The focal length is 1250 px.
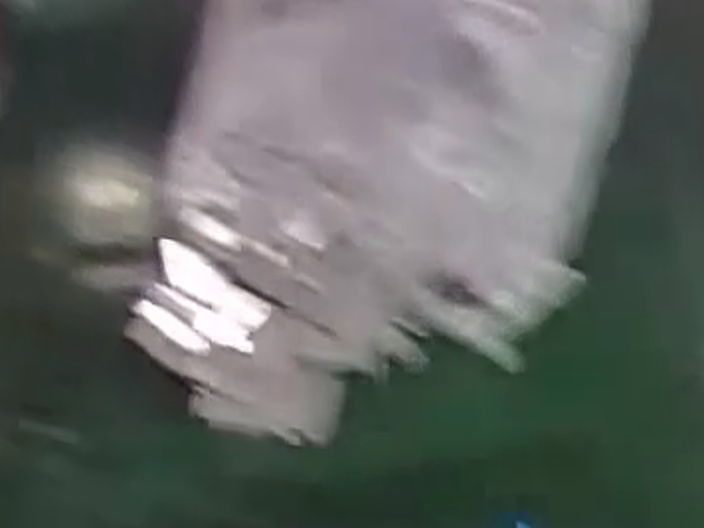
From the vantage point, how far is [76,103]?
63.3 cm

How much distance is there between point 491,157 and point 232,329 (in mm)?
113

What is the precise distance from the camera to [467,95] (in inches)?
18.08

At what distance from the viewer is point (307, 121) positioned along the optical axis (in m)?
0.469

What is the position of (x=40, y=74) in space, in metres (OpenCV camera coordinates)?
(-0.157, -0.096, 0.630)

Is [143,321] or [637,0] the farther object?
[637,0]

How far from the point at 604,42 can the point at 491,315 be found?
0.418 ft

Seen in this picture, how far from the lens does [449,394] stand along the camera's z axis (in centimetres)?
43.9

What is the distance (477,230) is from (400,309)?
0.040 meters

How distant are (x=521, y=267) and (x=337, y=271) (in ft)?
0.219

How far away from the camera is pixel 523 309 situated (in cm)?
45.3

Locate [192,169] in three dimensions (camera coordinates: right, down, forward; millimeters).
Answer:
(-60, -36, 468)

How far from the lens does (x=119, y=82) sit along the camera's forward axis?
59.6 centimetres

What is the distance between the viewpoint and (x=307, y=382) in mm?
440

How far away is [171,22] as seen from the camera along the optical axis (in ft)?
1.806

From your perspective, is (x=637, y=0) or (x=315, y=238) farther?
(x=637, y=0)

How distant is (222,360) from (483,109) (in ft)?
0.431

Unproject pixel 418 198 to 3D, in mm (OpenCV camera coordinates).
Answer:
(25, -24, 465)

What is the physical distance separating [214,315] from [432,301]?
0.079 m

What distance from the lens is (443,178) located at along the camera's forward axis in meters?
0.461
